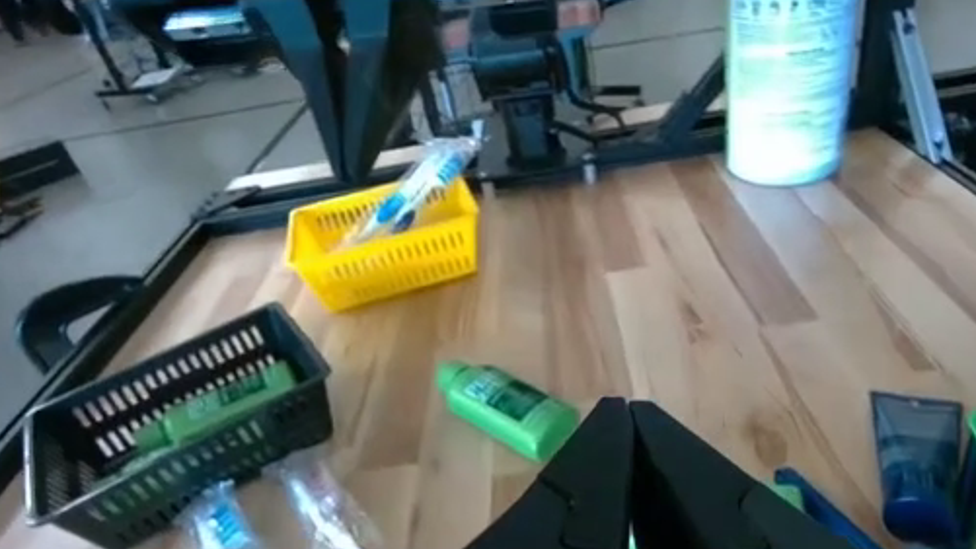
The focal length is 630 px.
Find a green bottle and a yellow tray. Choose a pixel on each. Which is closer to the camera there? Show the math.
Green bottle: pixel (495, 402), depth ≈ 37.0 cm
Yellow tray: pixel (421, 257), depth ≈ 50.6 cm
Comparison: 37.0 < 50.6
Closer to the camera: green bottle
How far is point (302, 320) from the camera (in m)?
0.520
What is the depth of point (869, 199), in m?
0.545
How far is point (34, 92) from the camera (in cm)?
459.7
